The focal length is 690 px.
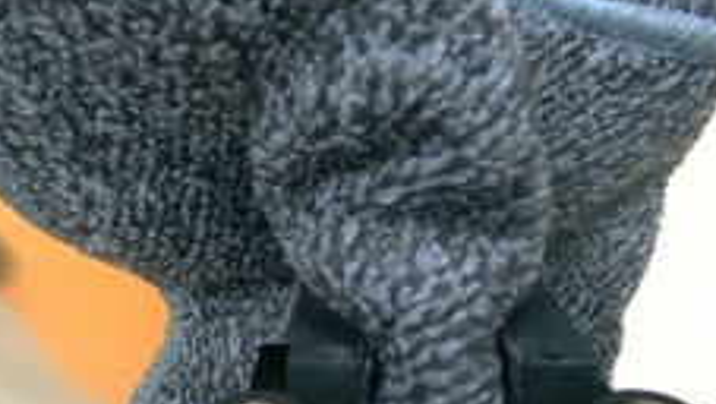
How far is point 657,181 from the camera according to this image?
0.106 m

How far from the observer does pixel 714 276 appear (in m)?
0.225

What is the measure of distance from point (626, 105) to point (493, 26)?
0.027 meters

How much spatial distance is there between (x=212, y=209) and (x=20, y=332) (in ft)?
0.602

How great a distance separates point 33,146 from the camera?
0.266 ft

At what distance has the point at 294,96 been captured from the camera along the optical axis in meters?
0.075

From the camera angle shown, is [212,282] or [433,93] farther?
[212,282]

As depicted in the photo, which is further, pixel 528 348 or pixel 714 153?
pixel 714 153

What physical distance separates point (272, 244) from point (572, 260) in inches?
1.75

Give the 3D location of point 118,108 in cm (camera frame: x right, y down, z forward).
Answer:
(-2.7, -1.0, 7.8)

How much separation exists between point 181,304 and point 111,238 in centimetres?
1.8

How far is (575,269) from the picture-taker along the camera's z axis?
0.103m

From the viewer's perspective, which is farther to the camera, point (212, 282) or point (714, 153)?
point (714, 153)

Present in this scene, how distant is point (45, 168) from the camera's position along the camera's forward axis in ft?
0.272

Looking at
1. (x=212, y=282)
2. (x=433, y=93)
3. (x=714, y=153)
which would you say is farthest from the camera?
(x=714, y=153)

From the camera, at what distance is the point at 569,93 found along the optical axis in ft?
0.286

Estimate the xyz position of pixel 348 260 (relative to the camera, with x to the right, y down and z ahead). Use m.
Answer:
(-0.001, 0.007, 0.079)

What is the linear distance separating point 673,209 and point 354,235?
196mm

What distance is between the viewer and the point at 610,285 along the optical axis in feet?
0.353

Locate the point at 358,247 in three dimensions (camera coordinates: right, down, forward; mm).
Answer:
(0, 5, 79)

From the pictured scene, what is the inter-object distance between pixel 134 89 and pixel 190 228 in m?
0.021

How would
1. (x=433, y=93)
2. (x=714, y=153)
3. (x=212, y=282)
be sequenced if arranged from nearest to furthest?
(x=433, y=93) < (x=212, y=282) < (x=714, y=153)

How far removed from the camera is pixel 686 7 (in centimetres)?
8.8
